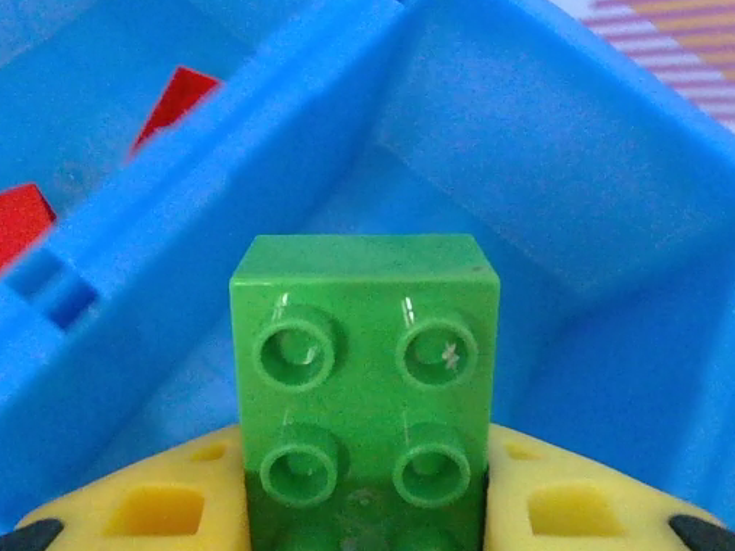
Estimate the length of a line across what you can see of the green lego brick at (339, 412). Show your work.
Real span ≈ 3.0 cm
Opposite edges: (239, 412), (489, 412)
Span in pixels = 489 - 239 = 250 px
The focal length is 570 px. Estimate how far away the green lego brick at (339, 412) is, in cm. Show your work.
Depth = focal length · real span / span in pixels = 570 · 3.0 / 250 = 6.8 cm
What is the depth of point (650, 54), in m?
0.27
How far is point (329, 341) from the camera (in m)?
0.06
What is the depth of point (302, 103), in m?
0.16
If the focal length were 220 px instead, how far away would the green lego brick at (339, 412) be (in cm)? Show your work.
Depth = focal length · real span / span in pixels = 220 · 3.0 / 250 = 2.6 cm
